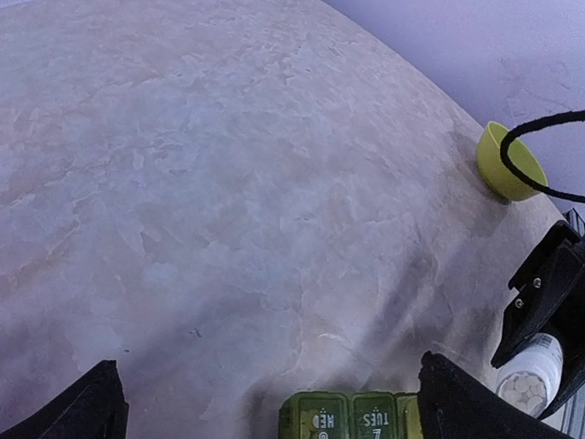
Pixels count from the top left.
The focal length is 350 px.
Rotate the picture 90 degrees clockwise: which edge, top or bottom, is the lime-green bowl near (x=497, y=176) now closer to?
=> bottom
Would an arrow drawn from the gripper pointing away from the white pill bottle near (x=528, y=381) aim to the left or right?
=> left
